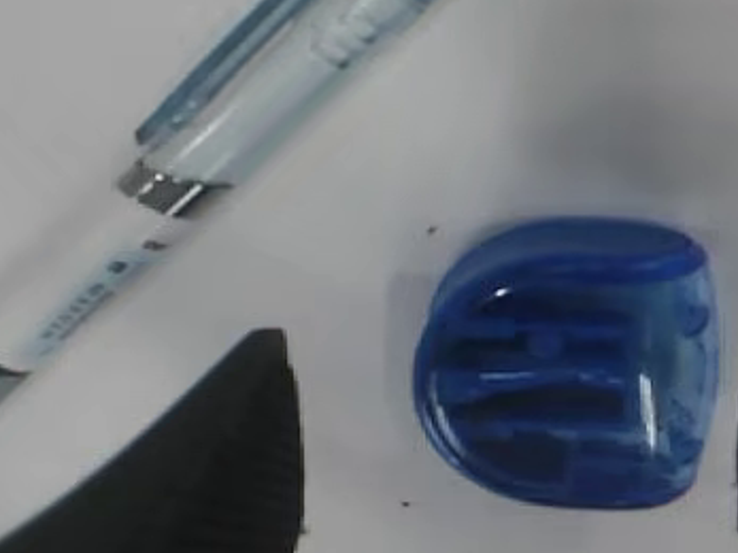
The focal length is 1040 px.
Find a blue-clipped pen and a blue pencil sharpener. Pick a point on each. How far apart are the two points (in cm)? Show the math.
Blue-clipped pen: at (203, 156), depth ≈ 14.2 cm
Blue pencil sharpener: at (566, 364), depth ≈ 13.8 cm
Gap in the image plane ≈ 5.6 cm
Depth gap = 14.2 − 13.8 = 0.4 cm
Straight-line distance = √(gap in the image plane² + depth gap²) = √(5.6² + 0.4²) = 5.6 cm
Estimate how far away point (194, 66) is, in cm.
14.7
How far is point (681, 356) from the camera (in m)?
0.138
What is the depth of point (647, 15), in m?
0.143
